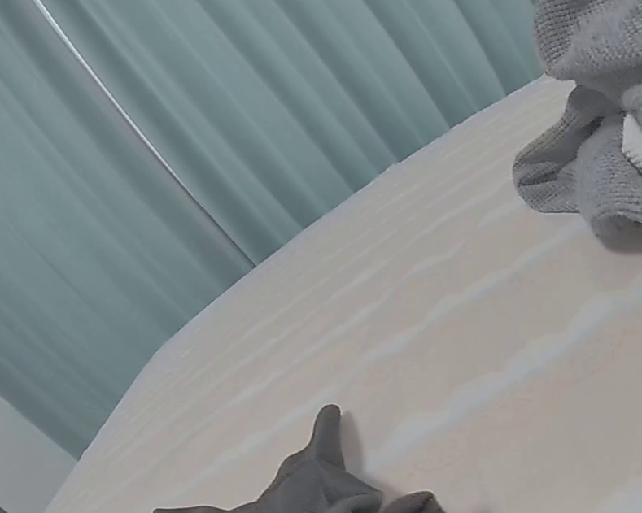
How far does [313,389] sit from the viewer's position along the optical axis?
24.8 centimetres

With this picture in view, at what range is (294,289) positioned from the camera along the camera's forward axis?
538 millimetres

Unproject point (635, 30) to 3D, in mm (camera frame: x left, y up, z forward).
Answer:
(-115, 100, 135)

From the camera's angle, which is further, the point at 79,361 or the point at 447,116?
the point at 79,361

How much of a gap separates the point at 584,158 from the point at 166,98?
1433 millimetres

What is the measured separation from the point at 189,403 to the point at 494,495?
0.407 metres

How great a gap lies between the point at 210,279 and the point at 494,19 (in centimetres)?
127.4

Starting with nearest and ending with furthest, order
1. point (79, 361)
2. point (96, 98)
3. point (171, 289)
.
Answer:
1. point (96, 98)
2. point (171, 289)
3. point (79, 361)

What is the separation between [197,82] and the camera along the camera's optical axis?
1.358 metres

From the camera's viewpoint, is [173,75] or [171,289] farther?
[171,289]

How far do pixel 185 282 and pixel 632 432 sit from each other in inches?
65.34

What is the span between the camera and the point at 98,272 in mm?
1687

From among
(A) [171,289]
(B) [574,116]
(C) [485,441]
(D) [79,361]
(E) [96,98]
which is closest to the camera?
(C) [485,441]

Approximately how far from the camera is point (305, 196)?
56.06 inches

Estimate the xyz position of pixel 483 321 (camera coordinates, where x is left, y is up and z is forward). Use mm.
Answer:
(-75, -28, 185)

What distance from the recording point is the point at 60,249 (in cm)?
167.6

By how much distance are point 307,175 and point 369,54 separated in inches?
16.17

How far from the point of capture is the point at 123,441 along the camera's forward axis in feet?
1.879

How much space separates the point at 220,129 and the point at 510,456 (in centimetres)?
142.1

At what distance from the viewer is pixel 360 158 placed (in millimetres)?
1354

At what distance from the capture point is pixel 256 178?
4.695ft

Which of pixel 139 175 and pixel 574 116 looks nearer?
pixel 574 116

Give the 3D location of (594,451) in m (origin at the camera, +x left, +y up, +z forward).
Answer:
(-0.073, -0.050, 0.089)
